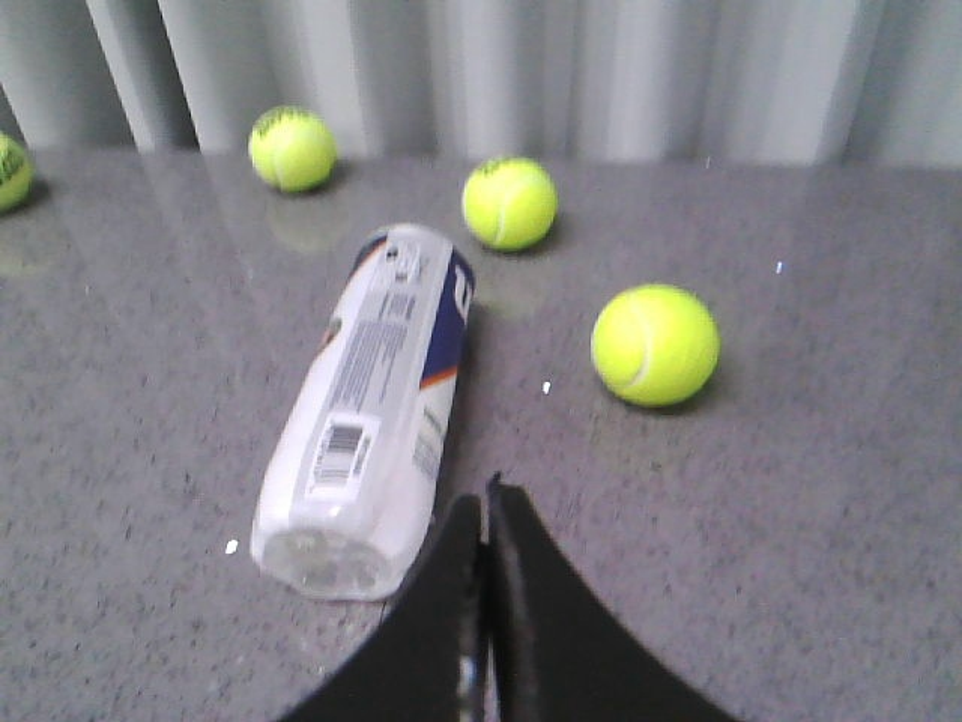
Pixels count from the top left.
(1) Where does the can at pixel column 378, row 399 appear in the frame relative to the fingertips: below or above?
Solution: Above
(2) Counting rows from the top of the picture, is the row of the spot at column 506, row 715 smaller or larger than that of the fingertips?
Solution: Larger
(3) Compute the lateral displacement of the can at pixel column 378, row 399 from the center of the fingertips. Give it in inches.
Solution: Left by 1.9 inches
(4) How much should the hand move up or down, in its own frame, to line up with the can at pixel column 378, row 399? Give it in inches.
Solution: Down by 2.6 inches
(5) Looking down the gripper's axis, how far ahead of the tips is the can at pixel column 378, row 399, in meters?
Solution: 0.198 meters
